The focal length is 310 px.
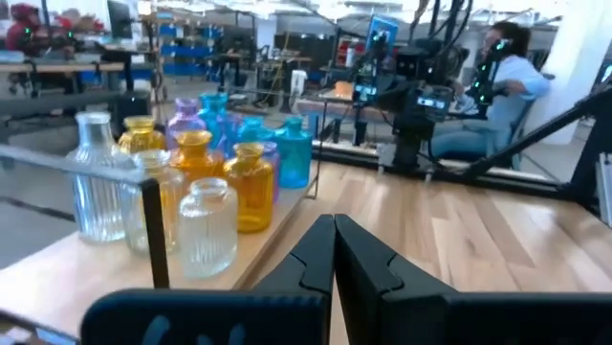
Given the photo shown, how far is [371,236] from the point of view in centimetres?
8.6

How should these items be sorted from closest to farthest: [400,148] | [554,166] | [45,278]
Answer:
[45,278] → [400,148] → [554,166]

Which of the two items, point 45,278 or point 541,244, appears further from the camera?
point 541,244

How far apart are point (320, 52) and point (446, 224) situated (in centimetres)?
436.7

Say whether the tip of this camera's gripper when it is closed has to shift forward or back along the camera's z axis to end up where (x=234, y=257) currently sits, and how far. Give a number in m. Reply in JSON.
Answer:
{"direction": "forward", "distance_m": 0.214}

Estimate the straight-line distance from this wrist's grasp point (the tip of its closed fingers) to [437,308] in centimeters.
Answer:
7.0

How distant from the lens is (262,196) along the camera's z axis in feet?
1.198

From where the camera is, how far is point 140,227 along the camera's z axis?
0.311 m

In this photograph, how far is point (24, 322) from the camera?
230mm

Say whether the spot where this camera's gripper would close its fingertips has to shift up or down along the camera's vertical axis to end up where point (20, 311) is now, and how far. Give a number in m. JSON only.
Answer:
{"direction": "down", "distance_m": 0.085}

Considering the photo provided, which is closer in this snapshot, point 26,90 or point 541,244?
point 541,244

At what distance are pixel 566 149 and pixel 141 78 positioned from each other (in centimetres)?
565.3

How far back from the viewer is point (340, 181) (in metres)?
0.672

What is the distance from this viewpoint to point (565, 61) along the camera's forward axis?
358.1 centimetres

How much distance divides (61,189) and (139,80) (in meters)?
2.610

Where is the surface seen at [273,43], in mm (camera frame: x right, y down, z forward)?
(-499, -1925, 4525)

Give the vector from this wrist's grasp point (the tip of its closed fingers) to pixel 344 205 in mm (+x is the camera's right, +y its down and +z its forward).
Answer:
(56, 35, 450)

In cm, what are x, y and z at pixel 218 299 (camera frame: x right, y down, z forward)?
(-1.0, 1.4, 3.4)

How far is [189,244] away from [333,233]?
0.231 meters

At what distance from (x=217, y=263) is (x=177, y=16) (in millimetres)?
5046

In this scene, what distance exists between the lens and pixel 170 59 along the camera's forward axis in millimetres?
4534

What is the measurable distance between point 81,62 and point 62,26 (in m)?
0.725

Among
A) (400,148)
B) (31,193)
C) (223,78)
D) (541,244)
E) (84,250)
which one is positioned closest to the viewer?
(84,250)

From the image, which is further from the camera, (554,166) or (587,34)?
(587,34)

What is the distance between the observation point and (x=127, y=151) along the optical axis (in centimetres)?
36.0

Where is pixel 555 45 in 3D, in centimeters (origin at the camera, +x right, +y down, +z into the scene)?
(294.7, -154.4, 365.2)

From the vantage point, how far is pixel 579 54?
346.3cm
